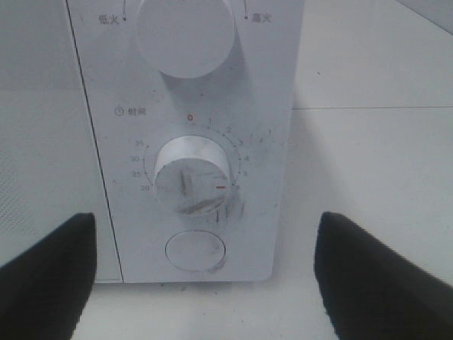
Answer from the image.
forward distance from the gripper tips along the tool axis to the larger power knob	0.043 m
forward distance from the gripper tips along the tool axis to the round door button	0.088 m
Cam-frame TCP up/down to face the round door button	down
horizontal and vertical gripper correction for the larger power knob	left by 0.007 m and up by 0.062 m
